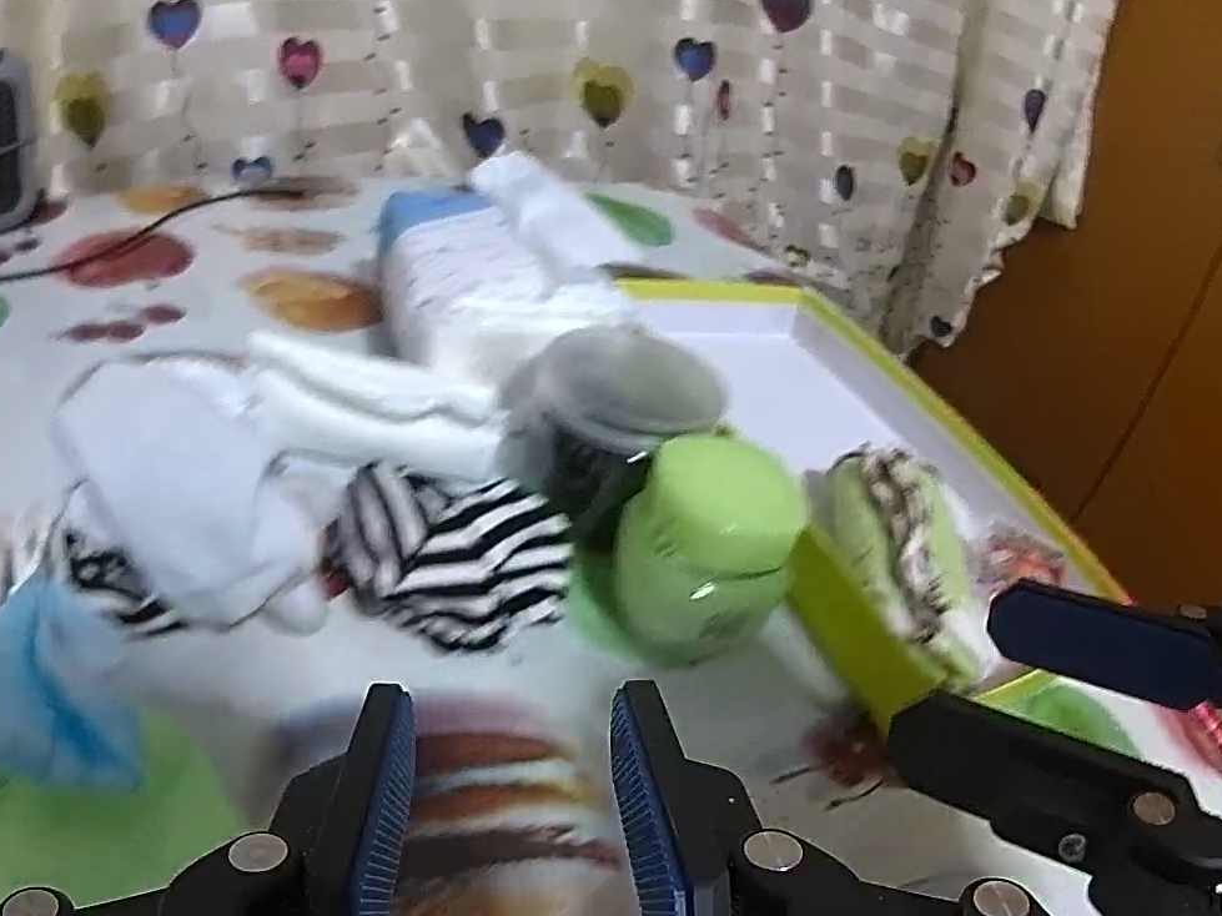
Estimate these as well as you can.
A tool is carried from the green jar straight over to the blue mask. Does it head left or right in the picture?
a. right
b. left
b
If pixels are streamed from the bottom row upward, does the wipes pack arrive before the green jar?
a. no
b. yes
a
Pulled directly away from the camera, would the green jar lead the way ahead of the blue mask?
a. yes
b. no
a
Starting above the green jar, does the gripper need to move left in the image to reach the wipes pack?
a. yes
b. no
a
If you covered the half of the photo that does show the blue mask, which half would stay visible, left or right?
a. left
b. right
b
